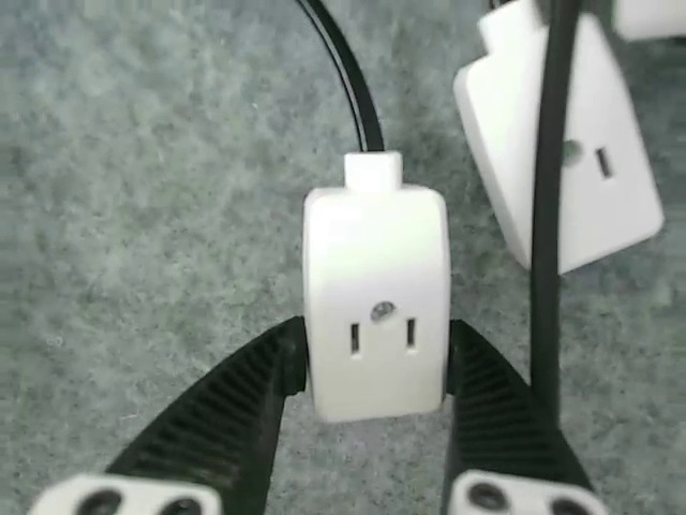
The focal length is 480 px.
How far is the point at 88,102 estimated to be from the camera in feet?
0.385

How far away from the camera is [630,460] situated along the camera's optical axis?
0.159 metres

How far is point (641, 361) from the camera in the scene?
145 mm

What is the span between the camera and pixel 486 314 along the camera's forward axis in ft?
0.455

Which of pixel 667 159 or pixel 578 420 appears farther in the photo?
pixel 578 420

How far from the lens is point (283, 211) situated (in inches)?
5.02

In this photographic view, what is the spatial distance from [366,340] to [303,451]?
0.069 metres

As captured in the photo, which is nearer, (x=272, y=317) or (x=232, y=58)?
(x=232, y=58)

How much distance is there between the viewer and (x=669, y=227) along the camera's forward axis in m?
0.130

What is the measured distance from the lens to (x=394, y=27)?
0.112 m

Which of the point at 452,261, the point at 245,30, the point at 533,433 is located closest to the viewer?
the point at 533,433

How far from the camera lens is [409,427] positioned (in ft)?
0.502

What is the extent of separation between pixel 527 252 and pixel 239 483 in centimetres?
7.6

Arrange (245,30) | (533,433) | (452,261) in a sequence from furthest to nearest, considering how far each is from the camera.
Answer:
(452,261) > (245,30) > (533,433)

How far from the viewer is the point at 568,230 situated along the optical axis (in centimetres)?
10.6

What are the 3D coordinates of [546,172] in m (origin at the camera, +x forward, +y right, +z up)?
(0.100, 0.040, 0.018)

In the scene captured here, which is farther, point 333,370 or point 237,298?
point 237,298

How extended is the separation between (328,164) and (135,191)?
50mm

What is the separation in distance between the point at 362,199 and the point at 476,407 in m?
0.047

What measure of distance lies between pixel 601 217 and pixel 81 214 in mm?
127

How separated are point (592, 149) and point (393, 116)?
1.79 inches

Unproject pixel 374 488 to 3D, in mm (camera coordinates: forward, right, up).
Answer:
(162, 7, -77)

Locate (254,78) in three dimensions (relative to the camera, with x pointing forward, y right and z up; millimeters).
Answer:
(116, -24, 43)
